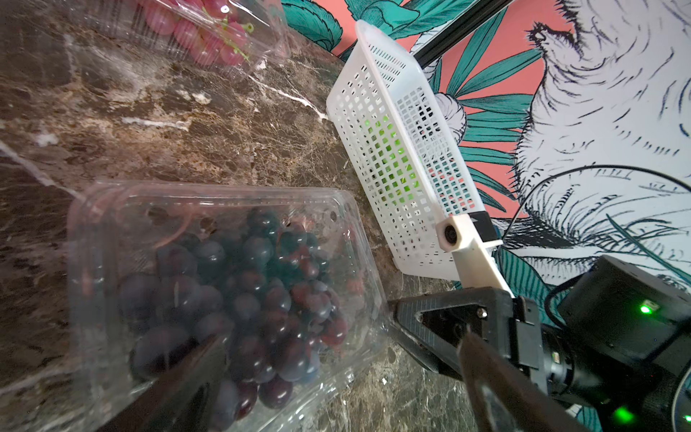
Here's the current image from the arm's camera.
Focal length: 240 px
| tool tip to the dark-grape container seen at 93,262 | 5.7 in |
